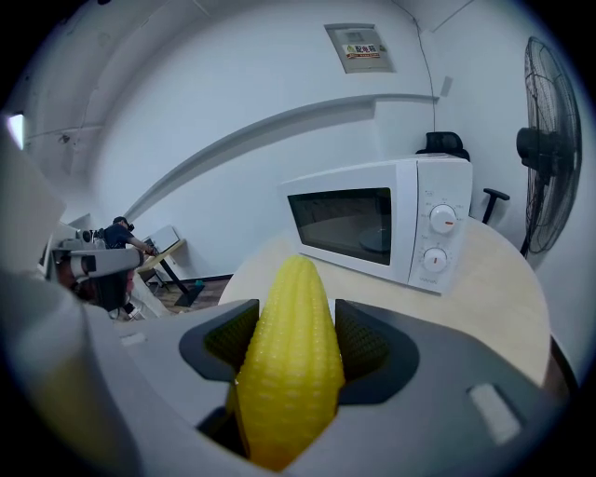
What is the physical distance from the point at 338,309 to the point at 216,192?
1.546 meters

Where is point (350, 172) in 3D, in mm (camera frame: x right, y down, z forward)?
(92, -109, 230)

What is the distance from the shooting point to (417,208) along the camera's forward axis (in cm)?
17.5

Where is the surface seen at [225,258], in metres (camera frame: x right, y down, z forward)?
(-0.915, 0.305, 1.635)

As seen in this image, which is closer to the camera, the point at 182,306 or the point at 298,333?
the point at 298,333

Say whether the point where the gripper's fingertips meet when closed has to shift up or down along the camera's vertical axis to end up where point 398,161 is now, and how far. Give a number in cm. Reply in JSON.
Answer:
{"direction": "up", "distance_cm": 16.6}

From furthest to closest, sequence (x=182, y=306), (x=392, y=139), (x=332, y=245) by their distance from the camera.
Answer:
1. (x=182, y=306)
2. (x=392, y=139)
3. (x=332, y=245)

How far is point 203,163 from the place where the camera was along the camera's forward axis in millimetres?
1153

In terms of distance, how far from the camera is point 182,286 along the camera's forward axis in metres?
1.557

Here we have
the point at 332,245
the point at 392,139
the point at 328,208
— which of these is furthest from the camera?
the point at 392,139

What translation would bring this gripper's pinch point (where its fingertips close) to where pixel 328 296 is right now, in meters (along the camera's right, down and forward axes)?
(0.076, 0.094, 0.205)

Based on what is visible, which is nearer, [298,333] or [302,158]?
[298,333]

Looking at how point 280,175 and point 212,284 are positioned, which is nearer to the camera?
point 280,175

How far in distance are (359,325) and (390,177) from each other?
217mm

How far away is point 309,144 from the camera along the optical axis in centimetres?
105.0

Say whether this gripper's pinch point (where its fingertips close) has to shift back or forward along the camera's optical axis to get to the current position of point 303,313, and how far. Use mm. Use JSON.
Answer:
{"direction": "back", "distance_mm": 25}

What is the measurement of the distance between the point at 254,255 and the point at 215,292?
1.516 m

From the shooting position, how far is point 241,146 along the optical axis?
3.549 ft

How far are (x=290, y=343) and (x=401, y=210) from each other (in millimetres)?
235

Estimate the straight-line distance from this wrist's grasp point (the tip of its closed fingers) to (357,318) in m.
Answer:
0.057

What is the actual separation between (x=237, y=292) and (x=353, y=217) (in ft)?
1.307

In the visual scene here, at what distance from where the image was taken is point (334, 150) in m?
1.052

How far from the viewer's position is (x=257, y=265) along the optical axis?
52.1cm

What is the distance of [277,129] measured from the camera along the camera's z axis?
3.315 feet

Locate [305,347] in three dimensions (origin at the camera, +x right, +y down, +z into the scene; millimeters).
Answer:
(4, 58, 61)

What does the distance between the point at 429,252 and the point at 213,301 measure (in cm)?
195.1

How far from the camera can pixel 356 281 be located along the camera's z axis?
12.82 inches
